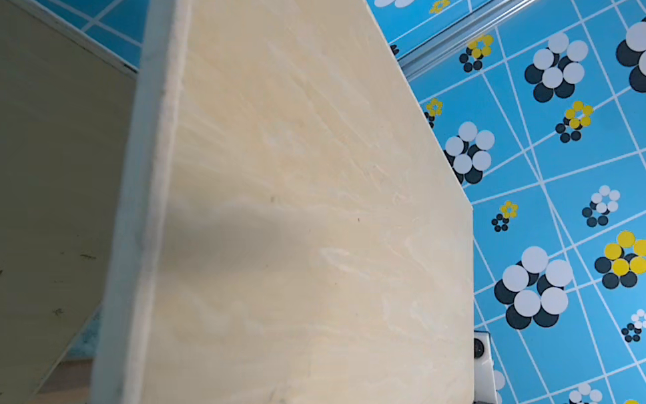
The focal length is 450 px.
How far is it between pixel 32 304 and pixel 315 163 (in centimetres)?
17.1

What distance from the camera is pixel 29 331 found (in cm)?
22.7

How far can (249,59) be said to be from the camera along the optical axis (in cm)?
9.8

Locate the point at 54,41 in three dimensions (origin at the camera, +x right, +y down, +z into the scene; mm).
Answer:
(-89, -50, 164)

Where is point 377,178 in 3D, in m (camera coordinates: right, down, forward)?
(0.022, -0.008, 0.173)

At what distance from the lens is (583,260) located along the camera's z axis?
2.440ft

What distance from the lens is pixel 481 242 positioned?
2.677 ft

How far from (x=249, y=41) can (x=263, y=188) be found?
0.029m

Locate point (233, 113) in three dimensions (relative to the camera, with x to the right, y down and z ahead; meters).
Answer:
(-0.017, -0.016, 0.091)

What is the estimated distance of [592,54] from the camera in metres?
0.738

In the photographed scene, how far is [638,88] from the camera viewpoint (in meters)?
0.709

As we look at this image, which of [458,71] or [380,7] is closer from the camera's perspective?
[380,7]

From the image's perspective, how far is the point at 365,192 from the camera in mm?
159

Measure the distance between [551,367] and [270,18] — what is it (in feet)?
2.789

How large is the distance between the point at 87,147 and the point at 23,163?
0.022 m

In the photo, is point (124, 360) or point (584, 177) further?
point (584, 177)

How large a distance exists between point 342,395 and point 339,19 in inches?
4.28

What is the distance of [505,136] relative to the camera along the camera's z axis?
31.42 inches

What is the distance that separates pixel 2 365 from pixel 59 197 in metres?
0.093

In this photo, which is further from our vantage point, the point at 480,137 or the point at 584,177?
the point at 480,137

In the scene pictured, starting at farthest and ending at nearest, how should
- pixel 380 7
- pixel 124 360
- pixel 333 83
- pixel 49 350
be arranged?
pixel 380 7
pixel 49 350
pixel 333 83
pixel 124 360

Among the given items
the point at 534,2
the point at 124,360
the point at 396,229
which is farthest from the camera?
the point at 534,2

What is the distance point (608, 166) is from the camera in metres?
0.728
